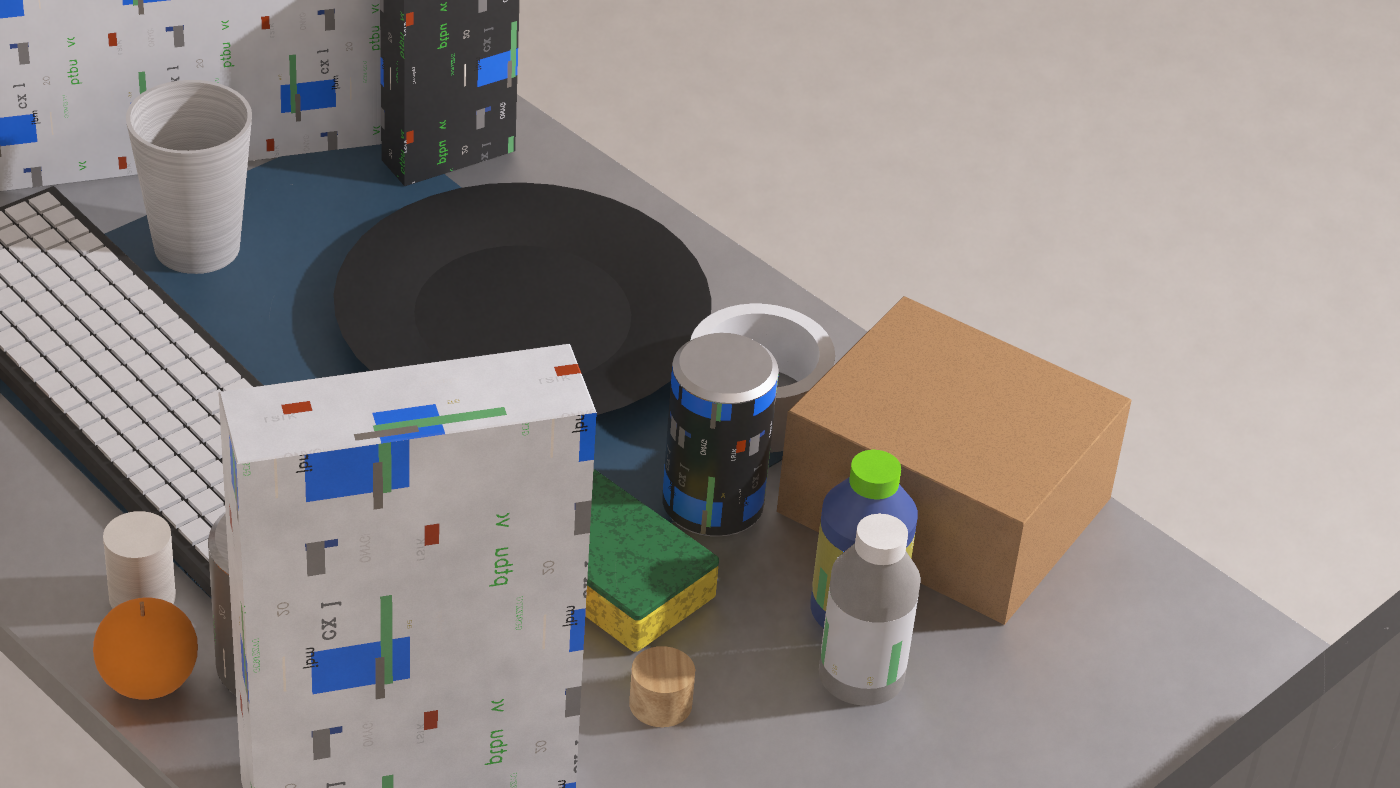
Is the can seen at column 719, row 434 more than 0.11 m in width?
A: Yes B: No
B
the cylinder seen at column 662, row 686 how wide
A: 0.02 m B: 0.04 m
B
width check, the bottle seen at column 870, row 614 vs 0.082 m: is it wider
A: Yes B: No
B
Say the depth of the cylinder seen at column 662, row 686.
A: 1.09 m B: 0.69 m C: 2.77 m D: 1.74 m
D
